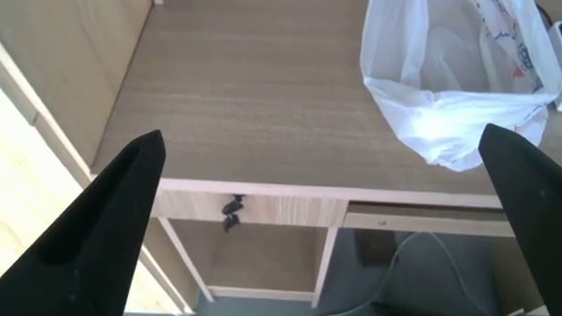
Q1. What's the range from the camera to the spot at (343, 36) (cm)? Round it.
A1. 63

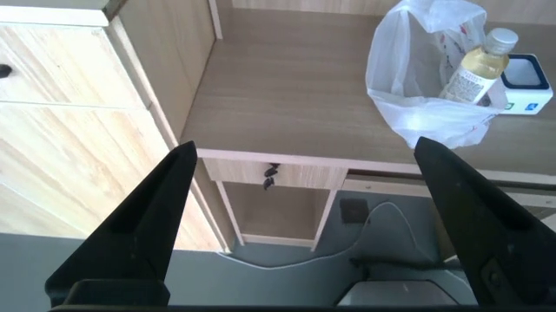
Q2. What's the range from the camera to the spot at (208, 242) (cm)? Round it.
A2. 95

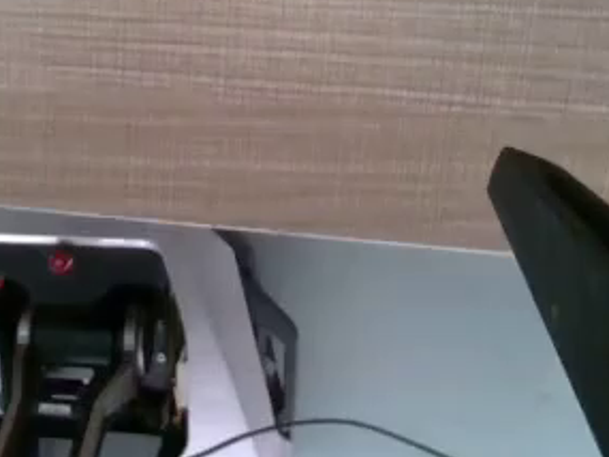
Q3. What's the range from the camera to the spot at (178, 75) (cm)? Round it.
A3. 30

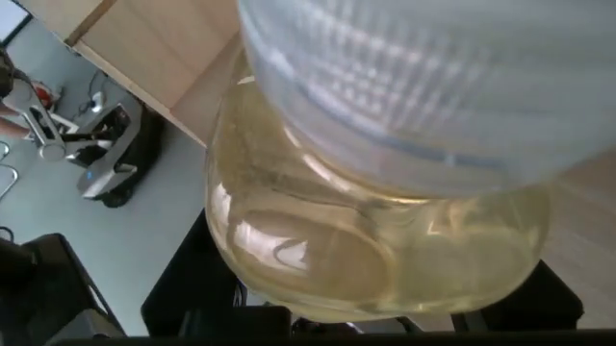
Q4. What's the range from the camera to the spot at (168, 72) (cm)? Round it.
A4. 78

